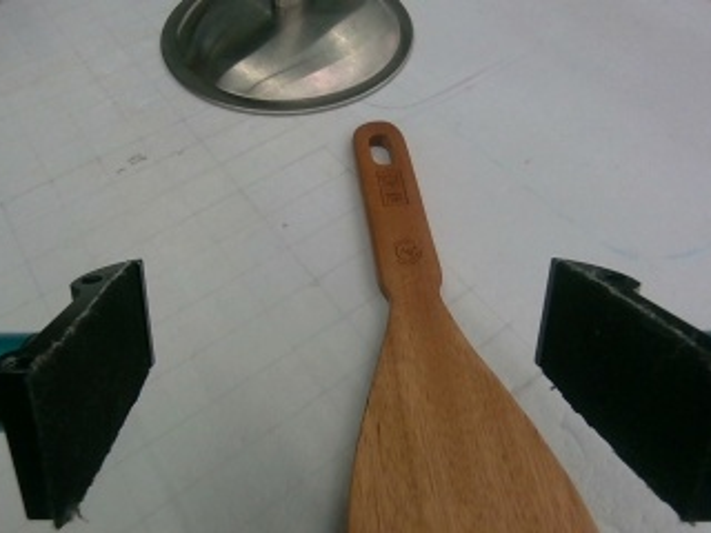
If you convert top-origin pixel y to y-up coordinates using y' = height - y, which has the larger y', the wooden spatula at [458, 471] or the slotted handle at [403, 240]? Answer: the slotted handle
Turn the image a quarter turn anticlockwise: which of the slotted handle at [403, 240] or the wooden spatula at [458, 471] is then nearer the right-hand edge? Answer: the wooden spatula
